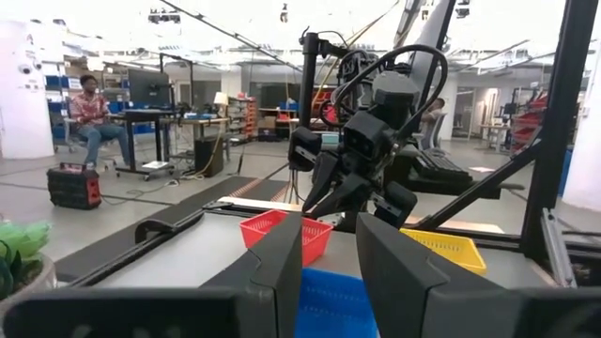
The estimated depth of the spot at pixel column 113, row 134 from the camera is 3.7 metres.
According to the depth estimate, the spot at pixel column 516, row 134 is 4.1 metres from the camera.
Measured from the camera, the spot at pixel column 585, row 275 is 0.6 metres away.
